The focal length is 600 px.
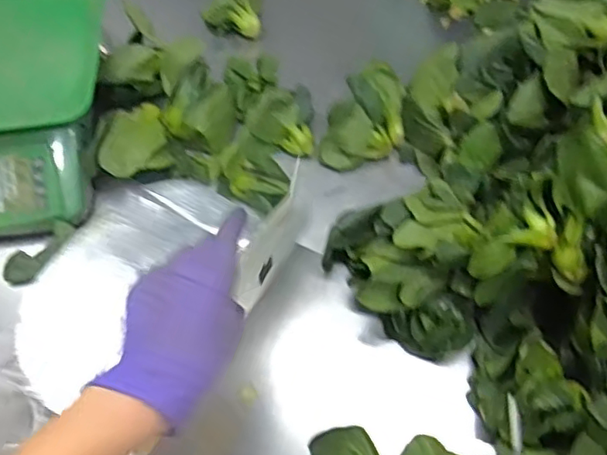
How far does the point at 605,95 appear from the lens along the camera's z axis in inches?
18.70

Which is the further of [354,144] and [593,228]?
[354,144]

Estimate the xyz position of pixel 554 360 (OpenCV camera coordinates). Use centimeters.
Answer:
(23.3, 12.4, 55.7)

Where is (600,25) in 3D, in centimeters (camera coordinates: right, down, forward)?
(28.2, -19.3, 57.1)

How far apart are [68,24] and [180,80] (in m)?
0.14

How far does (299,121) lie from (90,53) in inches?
9.59

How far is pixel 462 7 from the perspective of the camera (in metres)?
0.81

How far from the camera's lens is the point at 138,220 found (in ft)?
2.11

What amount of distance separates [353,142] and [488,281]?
237 mm

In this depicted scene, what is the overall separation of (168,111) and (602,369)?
0.53 meters

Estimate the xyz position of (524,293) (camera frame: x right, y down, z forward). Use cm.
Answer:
(21.1, 6.3, 57.4)

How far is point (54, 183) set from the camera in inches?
26.43

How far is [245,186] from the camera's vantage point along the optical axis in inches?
26.64

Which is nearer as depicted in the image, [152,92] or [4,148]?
[4,148]

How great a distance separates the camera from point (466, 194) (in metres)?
0.61

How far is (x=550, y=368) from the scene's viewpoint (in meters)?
0.55

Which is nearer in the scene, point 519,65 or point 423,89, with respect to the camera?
point 519,65

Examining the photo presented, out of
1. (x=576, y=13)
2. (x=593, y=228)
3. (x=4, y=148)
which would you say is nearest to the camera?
(x=593, y=228)

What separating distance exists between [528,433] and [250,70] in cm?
51.9

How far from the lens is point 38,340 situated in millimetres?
574

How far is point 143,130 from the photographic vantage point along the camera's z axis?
0.68 meters

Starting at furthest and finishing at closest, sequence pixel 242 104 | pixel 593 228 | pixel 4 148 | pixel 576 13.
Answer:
pixel 242 104
pixel 4 148
pixel 576 13
pixel 593 228

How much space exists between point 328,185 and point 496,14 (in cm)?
33.3
